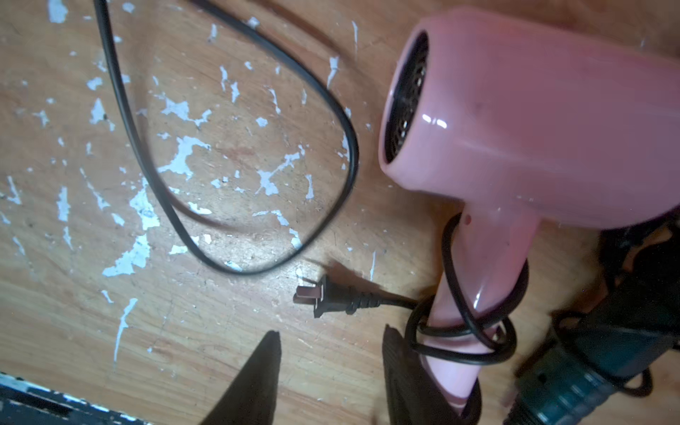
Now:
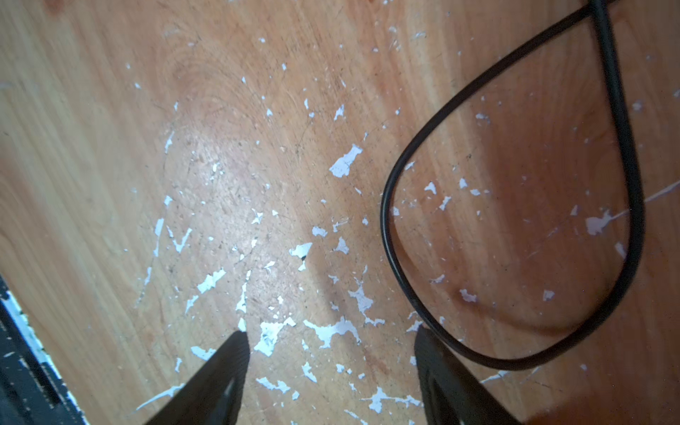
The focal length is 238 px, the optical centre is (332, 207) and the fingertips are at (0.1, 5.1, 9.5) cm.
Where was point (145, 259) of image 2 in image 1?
[5, 234]
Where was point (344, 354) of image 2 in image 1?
[208, 168]
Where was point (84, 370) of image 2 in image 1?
[53, 365]
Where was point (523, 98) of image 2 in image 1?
out of view
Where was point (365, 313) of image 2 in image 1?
[190, 118]
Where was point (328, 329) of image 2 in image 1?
[178, 159]
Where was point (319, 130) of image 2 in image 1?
out of view
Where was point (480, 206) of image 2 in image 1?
out of view
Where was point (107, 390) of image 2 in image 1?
[82, 365]
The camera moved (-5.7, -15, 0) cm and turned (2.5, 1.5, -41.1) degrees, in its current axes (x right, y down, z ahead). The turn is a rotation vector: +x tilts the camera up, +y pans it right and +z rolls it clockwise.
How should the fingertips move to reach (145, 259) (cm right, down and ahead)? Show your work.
Match in image 1: (5, 234)
Lens distortion: small
Corrected for the turn = (5, 234) rotated by (-2.5, -1.5, 41.1) degrees = (53, 16)
Parallax in y = 16 − 259 = -243 px
Pixels from centre = 16 − 207 = -191 px
Depth = (focal length × move down − pixels from centre × move ahead) ÷ parallax = (238 × (-15) − (-191) × 0) ÷ (-243) = (-3570 − 0) ÷ (-243) = -3570 ÷ (-243) = 14.7 cm
Right of the camera ≈ -11.6 cm
Down from the camera ≈ 3.0 cm
Offset = (right, down, depth) − fingertips = (-11.6, 3.0, 14.7) − (0.1, 5.1, 9.5) = (-11.7, -2.1, 5.2) cm
Between the fingers? no
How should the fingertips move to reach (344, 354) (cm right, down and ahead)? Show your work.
Match in image 1: (208, 168)
Lens distortion: small
Corrected for the turn = (208, 168) rotated by (-2.5, -1.5, 41.1) degrees = (255, 104)
Parallax in y = 104 − 354 = -250 px
Pixels from centre = 104 − 207 = -103 px
Depth = (focal length × move down − pixels from centre × move ahead) ÷ parallax = (238 × (-15) − (-103) × 0) ÷ (-250) = (-3570 − 0) ÷ (-250) = -3570 ÷ (-250) = 14.3 cm
Right of the camera ≈ 0.7 cm
Down from the camera ≈ 8.3 cm
Offset = (right, down, depth) − fingertips = (0.7, 8.3, 14.3) − (0.1, 5.1, 9.5) = (0.6, 3.2, 4.8) cm
Between the fingers? no
